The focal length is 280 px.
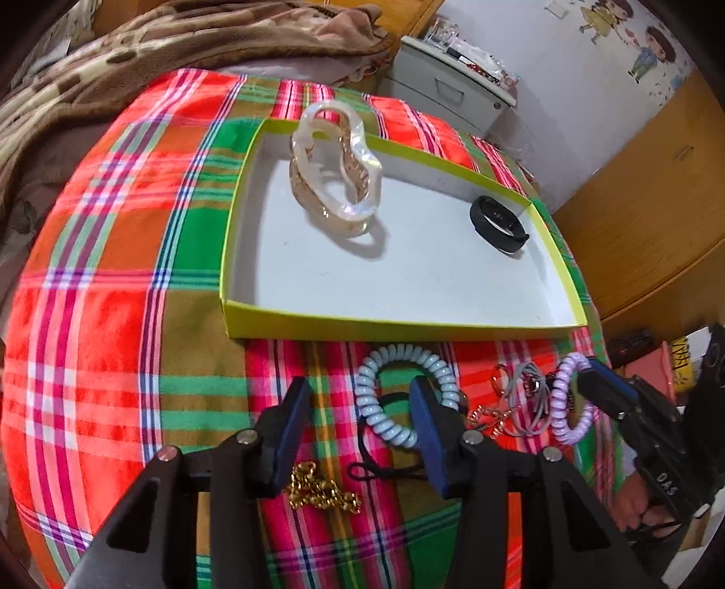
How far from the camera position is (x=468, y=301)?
0.602 ft

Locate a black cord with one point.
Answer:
(385, 471)

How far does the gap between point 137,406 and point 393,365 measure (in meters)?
0.131

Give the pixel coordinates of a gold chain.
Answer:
(322, 492)

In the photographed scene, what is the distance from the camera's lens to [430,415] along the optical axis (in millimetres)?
90

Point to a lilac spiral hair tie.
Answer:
(567, 399)

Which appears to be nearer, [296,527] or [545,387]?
[296,527]

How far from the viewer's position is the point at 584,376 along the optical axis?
4.75 inches

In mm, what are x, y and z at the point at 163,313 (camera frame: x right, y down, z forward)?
(-94, 1, 111)

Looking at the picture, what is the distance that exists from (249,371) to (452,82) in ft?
3.065

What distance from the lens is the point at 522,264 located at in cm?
23.7

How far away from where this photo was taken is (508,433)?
0.497 ft

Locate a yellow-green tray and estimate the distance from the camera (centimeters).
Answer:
(399,324), 12.1 centimeters

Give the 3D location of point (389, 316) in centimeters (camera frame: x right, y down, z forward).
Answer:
(1.7, 0.2, 15.4)

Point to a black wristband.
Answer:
(499, 222)

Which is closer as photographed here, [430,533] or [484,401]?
[430,533]

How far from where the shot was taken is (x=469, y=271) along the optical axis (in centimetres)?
19.7

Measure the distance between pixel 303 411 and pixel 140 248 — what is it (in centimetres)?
12.5

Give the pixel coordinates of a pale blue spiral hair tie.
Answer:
[399,390]

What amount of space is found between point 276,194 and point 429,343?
0.134 m

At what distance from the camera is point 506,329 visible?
147 millimetres

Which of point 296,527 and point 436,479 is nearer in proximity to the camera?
point 436,479

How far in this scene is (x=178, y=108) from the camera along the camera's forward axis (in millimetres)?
165
